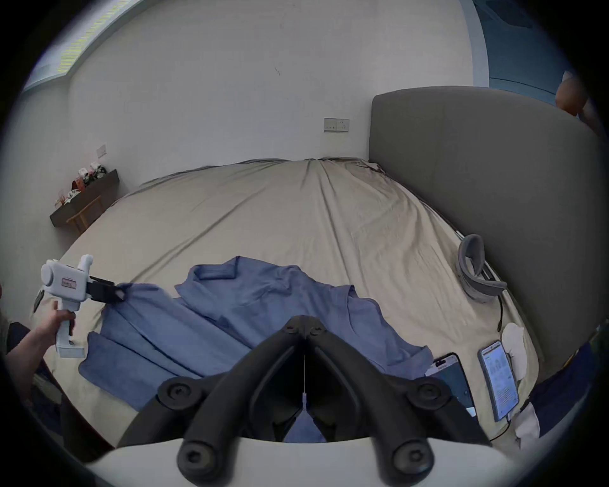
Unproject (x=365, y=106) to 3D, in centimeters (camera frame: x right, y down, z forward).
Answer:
(42.6, -95.8, 97.4)

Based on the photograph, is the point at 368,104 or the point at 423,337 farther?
the point at 368,104

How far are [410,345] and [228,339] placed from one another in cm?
27.4

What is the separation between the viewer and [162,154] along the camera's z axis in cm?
103.3

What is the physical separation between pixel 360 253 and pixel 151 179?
1.732m

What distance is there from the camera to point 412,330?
0.819 ft

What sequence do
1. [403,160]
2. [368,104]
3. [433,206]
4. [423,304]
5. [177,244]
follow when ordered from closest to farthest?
[423,304], [177,244], [433,206], [403,160], [368,104]

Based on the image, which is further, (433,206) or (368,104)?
(368,104)

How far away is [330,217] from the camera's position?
0.539 m

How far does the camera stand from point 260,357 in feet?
0.222

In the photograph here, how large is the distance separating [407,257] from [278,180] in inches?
25.62

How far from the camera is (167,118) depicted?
86.6 centimetres

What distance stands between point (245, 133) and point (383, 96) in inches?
37.00

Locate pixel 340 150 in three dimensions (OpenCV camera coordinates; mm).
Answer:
(264, -680, 1182)

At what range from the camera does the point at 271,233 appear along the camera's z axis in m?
0.476

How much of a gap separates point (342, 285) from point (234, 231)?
1.080 ft

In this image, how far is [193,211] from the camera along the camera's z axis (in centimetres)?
60.3

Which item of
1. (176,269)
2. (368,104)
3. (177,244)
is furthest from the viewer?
(368,104)

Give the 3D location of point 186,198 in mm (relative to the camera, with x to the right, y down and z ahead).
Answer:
(-546, -210, 709)

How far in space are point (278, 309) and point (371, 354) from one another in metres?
0.167

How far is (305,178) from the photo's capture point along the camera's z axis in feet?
2.753

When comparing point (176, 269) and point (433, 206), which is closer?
point (176, 269)

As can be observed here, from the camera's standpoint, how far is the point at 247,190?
72.8cm
